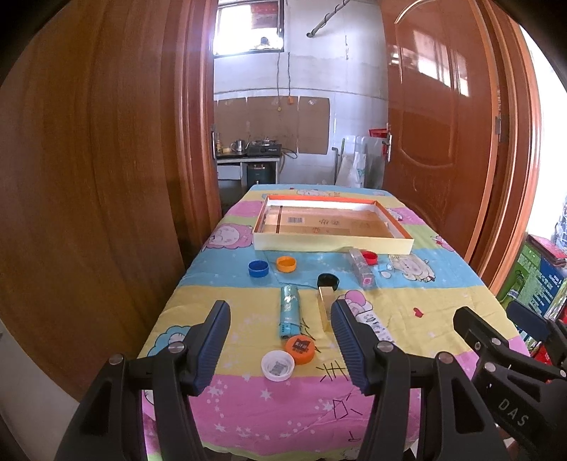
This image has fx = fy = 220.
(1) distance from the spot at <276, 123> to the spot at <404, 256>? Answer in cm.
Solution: 222.0 cm
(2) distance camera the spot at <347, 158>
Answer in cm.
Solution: 178.1 cm
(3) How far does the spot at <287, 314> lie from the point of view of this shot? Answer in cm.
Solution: 23.8 cm
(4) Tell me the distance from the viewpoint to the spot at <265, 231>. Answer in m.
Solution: 0.430 m
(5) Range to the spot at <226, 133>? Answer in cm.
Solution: 215.5 cm
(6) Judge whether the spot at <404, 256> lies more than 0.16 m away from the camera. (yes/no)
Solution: yes
